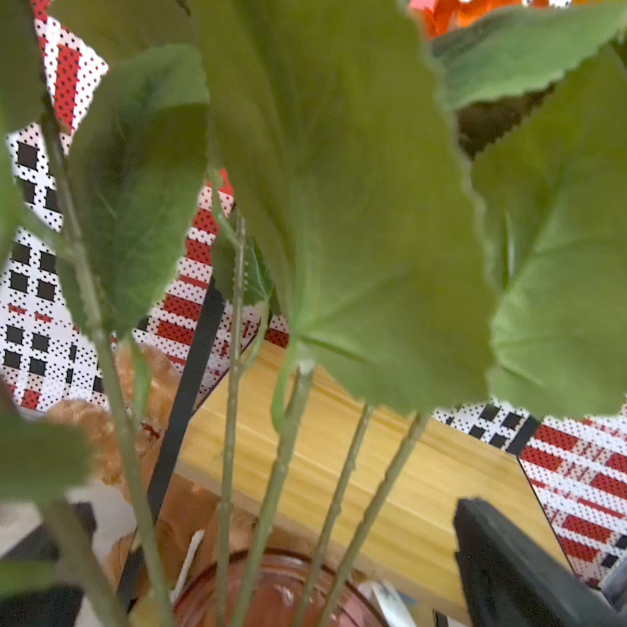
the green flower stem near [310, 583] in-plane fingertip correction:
Right: 1.5 centimetres, then down: 7.6 centimetres.
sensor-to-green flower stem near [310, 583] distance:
15.5 centimetres.
